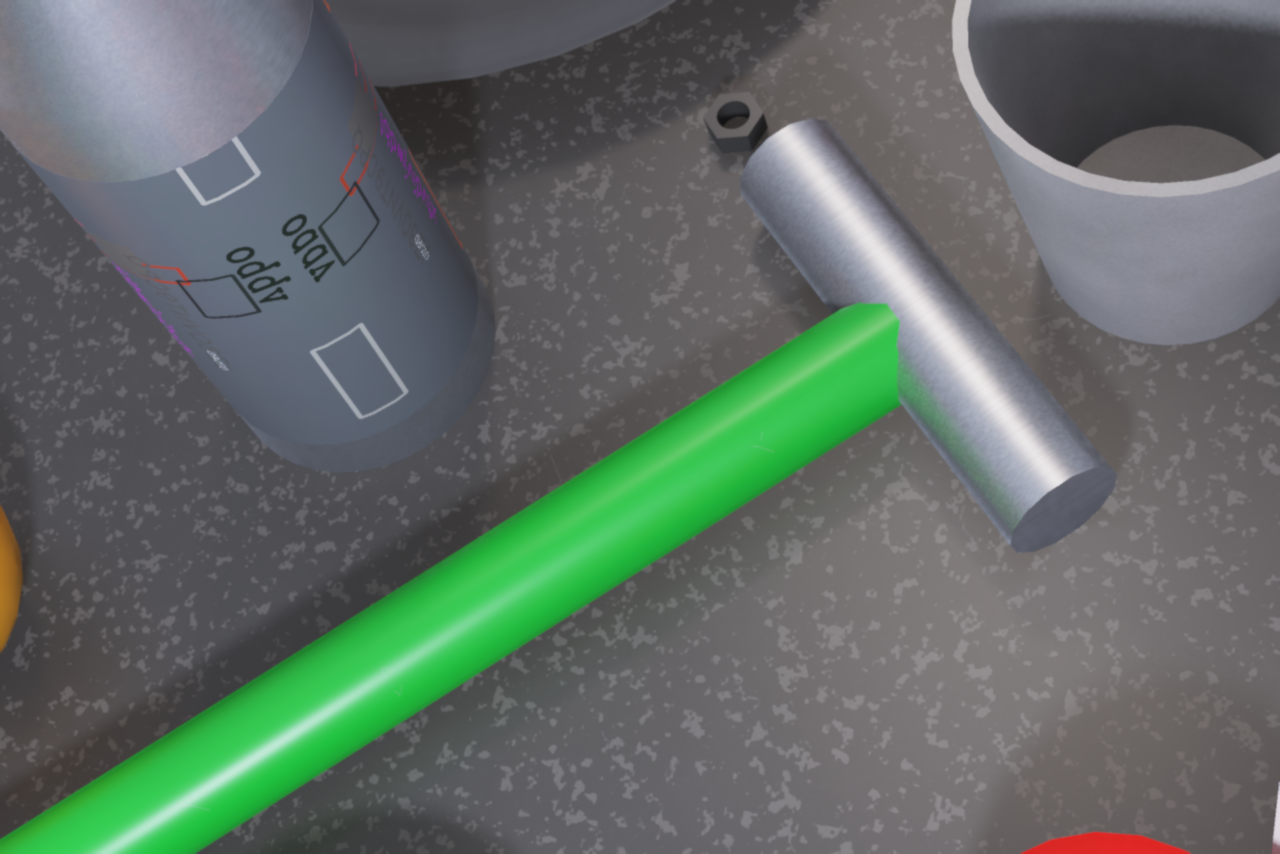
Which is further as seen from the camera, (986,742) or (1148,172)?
(1148,172)

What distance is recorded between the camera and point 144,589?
515 mm

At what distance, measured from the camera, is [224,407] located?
533mm

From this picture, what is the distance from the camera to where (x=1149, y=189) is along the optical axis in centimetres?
41.1

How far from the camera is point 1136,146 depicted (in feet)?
1.66

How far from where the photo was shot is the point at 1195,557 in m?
0.46

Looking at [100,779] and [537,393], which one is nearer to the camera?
[100,779]

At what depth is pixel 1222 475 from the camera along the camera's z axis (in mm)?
468

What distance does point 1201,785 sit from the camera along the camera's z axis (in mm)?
440

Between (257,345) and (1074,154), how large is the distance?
19.0cm

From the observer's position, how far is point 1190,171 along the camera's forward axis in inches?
19.64

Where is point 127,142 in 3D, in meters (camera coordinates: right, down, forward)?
(-0.093, -0.051, 0.397)

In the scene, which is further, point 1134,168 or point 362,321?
point 1134,168

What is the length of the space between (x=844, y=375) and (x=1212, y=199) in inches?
3.68

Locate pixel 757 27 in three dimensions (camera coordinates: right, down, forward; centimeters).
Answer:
(2.9, -10.0, 54.9)

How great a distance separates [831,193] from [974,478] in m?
0.07

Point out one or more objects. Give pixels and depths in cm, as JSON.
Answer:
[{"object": "nut", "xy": [732, 110], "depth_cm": 53.5}]

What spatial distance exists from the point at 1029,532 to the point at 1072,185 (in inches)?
3.13
